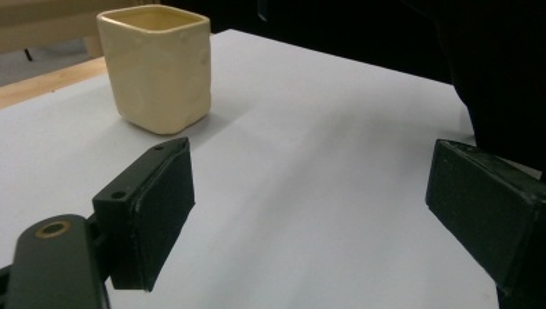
### Which one's nearer, the spot at pixel (58,157) or the spot at pixel (385,264)? Reply in plain English.
Of the spot at pixel (385,264) and the spot at pixel (58,157), the one nearer the lens is the spot at pixel (385,264).

### distance from camera to the spot at pixel (454,206)? Reply in plain English.
The spot at pixel (454,206) is at a depth of 0.088 m.

### I'd like the distance from the camera to the spot at pixel (346,72). Reply in plain English.
The spot at pixel (346,72) has a depth from the camera of 0.515 m.

### hey which is further back, the spot at pixel (346,260) or the spot at pixel (417,141)
Reply in plain English.
Of the spot at pixel (346,260) and the spot at pixel (417,141), the more remote from the camera is the spot at pixel (417,141).

### What distance separates the spot at pixel (454,206) from the spot at pixel (346,260)? Reply in plain English.
The 3D distance between the spot at pixel (454,206) and the spot at pixel (346,260) comes to 0.151 m.

### depth of the spot at pixel (182,268)
Reply in plain English.
The depth at the spot at pixel (182,268) is 0.207 m.

### I'm wondering how far the spot at pixel (182,268) is from the spot at pixel (417,141). Reply in plain English.
In the real scene, the spot at pixel (417,141) and the spot at pixel (182,268) are separated by 0.302 m, point to point.

